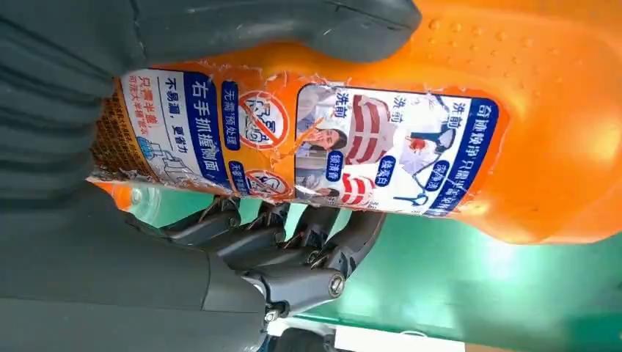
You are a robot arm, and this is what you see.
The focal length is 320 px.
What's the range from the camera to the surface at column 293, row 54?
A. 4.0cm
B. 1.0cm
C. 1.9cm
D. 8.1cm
D
